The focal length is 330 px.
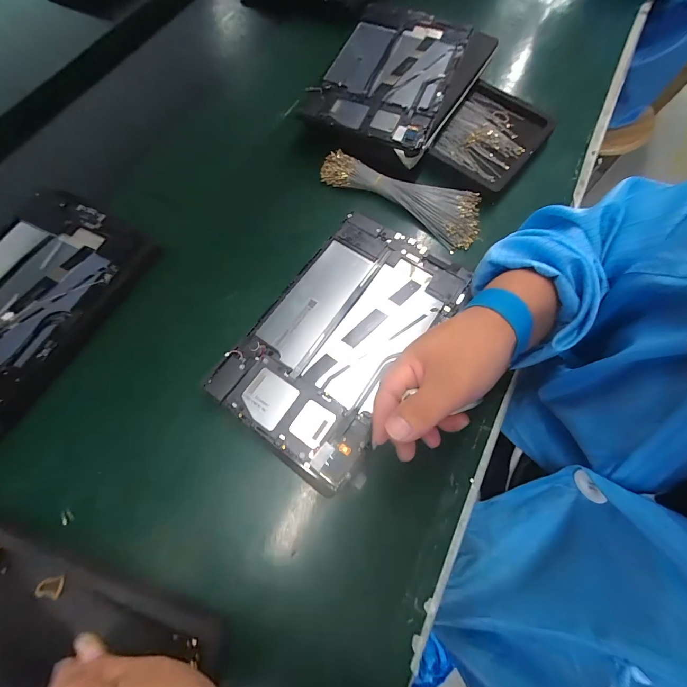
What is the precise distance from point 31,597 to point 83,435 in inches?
4.68

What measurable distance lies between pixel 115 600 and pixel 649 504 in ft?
1.159

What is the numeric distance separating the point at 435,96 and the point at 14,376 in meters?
0.530

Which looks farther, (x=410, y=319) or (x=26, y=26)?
(x=26, y=26)

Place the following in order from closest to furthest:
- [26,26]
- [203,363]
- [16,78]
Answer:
1. [203,363]
2. [26,26]
3. [16,78]

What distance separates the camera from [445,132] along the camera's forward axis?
406mm

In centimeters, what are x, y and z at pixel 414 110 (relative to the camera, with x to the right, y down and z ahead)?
(8.2, -26.9, 37.7)

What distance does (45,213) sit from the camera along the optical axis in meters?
0.365

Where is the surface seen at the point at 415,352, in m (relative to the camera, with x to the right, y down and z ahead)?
(0.048, 0.006, 0.218)

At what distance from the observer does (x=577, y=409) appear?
23.4cm

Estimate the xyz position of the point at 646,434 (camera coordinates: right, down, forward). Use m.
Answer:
(0.163, 0.049, 0.176)

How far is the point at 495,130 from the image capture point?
413 mm

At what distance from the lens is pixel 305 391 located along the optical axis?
0.288m

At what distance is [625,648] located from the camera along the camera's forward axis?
150mm

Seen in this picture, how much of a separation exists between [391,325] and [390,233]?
0.104 m

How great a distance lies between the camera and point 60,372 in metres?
0.310

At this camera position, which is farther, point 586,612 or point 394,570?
point 394,570

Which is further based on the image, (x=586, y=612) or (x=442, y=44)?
(x=442, y=44)

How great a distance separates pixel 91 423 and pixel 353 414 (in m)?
0.247

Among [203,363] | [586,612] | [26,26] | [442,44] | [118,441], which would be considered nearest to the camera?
[586,612]

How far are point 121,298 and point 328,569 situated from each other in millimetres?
333

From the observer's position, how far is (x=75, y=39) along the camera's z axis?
0.665 m

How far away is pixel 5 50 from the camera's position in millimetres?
742
